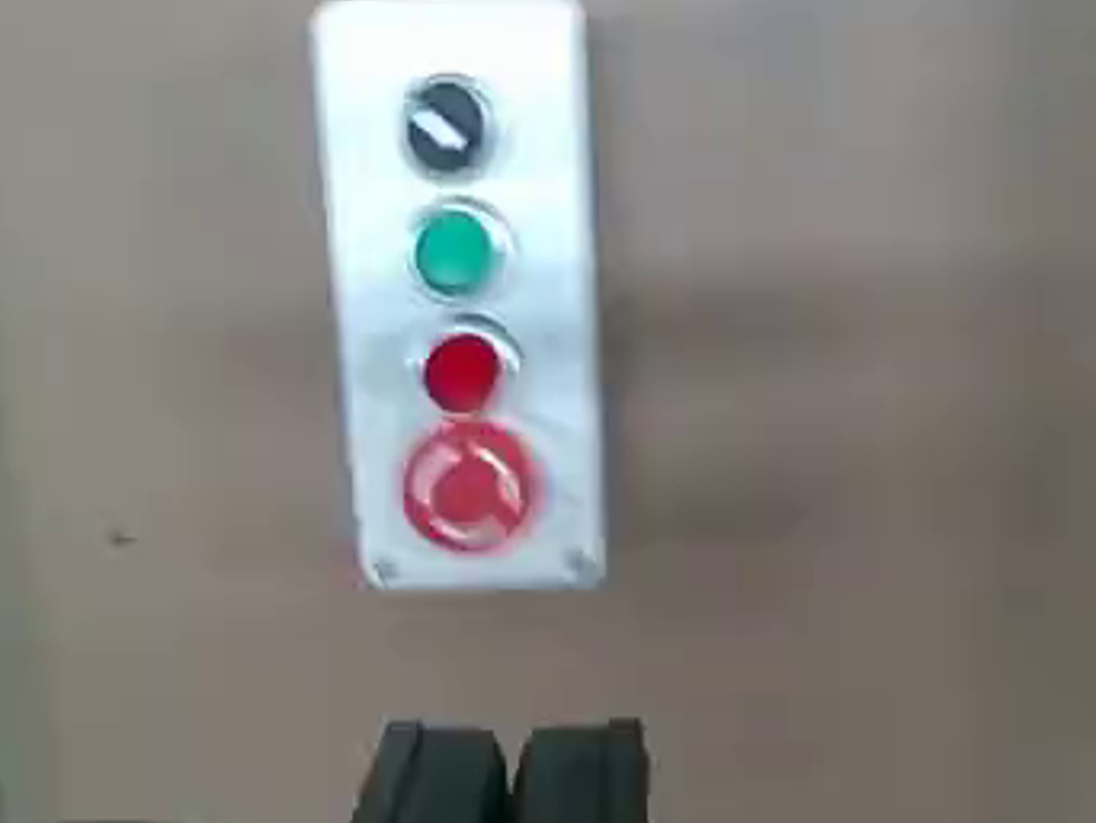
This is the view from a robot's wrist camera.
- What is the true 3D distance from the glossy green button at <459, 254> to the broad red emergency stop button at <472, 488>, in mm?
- They're about 65 mm apart.
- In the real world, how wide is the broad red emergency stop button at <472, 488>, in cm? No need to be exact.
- It's about 4 cm across.
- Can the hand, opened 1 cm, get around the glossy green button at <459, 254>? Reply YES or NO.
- NO.
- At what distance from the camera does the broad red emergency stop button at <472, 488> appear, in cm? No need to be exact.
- 35 cm or so.
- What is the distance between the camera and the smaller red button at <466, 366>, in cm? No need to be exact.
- 34 cm from the camera.
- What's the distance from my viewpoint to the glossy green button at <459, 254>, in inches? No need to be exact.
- Maybe 13 in.
